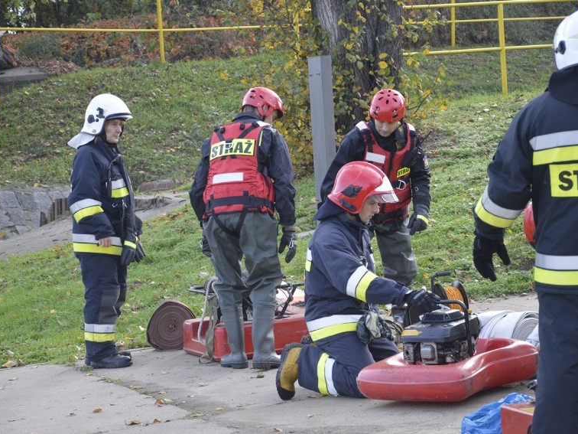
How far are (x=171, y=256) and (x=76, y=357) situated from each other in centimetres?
694

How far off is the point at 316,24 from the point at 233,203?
11.1 metres

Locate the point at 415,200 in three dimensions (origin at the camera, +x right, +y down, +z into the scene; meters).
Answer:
(1.10, -0.14, 14.06)

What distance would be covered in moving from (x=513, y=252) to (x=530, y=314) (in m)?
6.71

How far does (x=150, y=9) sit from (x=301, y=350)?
112ft

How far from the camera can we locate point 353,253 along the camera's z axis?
10.3 meters

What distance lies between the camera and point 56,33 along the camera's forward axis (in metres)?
40.4

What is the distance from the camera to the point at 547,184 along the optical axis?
6702 mm

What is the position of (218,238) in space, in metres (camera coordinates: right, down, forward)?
(-0.57, 0.17, 12.93)

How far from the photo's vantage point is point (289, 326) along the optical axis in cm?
1321

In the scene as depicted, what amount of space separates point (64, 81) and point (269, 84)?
12628mm

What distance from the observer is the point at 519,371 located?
964cm

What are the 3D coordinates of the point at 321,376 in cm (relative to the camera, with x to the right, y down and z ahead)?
(21, 102, 1038)

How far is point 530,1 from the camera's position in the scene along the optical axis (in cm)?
3283

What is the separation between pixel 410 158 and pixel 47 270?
981cm

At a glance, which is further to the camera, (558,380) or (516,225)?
(516,225)

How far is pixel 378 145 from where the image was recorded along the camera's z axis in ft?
45.0

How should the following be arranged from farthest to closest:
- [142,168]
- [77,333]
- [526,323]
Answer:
1. [142,168]
2. [77,333]
3. [526,323]

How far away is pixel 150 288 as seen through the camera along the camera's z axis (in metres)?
19.5

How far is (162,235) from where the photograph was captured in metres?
23.7

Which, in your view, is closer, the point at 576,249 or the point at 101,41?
the point at 576,249

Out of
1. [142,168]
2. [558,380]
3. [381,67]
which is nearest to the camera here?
[558,380]

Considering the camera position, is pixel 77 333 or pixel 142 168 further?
pixel 142 168
